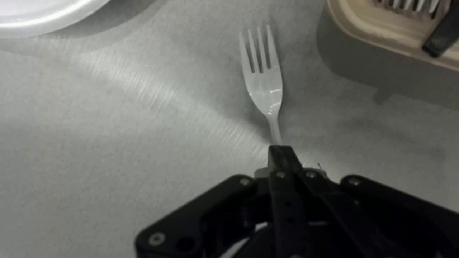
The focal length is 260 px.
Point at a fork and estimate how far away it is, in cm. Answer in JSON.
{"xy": [263, 80], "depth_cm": 17.0}
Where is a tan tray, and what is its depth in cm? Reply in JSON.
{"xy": [396, 29], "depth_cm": 11.6}
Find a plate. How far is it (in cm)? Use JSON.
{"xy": [31, 17], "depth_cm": 14.1}
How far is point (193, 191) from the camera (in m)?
0.206
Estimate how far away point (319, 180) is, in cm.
12.3
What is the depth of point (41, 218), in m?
0.220
